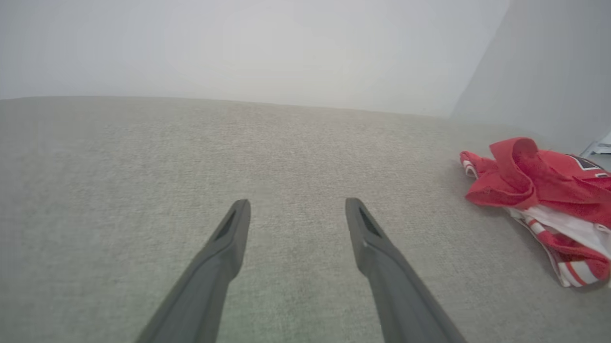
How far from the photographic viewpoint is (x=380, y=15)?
0.495 m

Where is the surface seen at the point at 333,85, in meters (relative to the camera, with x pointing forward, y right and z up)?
(0.566, 0.068, 0.207)

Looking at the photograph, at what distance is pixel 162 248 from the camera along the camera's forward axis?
0.158 meters

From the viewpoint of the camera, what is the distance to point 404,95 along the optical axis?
0.631 meters

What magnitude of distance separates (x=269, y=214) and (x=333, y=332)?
90 mm

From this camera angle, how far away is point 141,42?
0.422 metres

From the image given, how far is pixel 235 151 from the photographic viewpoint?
0.249 metres

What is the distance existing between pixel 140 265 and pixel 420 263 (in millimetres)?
192

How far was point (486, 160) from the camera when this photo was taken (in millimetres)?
254

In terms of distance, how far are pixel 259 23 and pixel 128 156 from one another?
36.8 centimetres

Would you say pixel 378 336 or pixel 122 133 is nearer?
pixel 378 336

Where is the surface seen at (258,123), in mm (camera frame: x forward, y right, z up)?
(309, -61, 63)

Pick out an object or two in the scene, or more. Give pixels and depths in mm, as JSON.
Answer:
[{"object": "garment", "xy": [537, 191], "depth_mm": 208}]

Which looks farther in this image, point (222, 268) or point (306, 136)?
point (306, 136)

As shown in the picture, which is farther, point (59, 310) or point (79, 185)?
point (79, 185)

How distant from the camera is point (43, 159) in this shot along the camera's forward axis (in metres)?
0.207

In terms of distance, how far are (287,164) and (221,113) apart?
5.73 inches

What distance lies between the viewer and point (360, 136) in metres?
0.314
